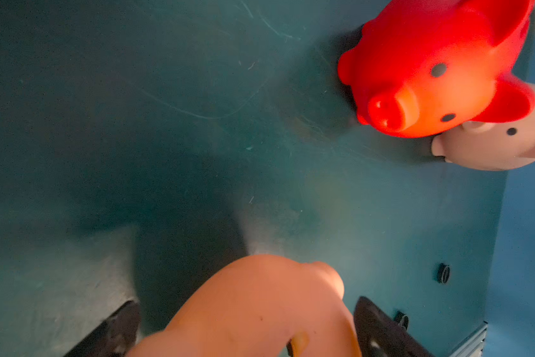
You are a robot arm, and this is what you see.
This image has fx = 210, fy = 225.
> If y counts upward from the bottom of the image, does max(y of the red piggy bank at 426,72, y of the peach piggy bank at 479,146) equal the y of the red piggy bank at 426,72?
yes
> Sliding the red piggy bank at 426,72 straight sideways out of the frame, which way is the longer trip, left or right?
left
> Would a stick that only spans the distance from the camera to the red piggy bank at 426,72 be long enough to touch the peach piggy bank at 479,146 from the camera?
no
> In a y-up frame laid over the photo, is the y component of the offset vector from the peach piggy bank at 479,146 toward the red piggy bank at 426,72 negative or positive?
positive
